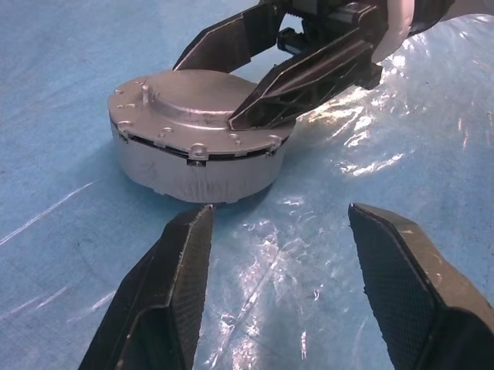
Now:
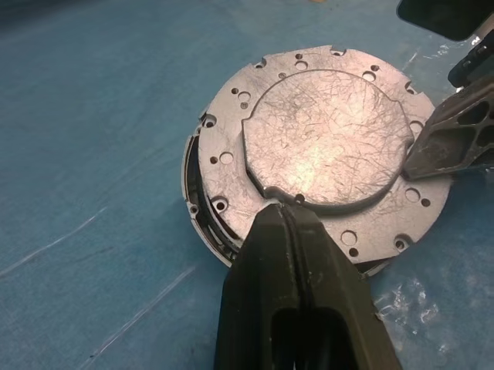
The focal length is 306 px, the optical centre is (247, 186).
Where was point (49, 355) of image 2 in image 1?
out of view
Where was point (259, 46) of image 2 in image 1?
[158, 11]
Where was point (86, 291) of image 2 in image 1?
out of view
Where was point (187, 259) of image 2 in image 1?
[76, 181]
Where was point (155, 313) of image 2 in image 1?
[46, 220]
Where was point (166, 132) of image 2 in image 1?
[60, 79]
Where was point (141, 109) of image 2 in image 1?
[34, 55]
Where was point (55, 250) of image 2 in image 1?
out of view
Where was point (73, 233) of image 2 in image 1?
out of view
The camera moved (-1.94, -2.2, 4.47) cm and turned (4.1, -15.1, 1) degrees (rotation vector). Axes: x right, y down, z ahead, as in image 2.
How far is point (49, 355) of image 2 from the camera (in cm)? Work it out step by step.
In image 1: out of view, so can't triangulate
Estimated depth ≈ 11.3 cm
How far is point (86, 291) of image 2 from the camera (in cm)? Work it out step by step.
In image 1: out of view, so can't triangulate
Estimated depth ≈ 12.8 cm
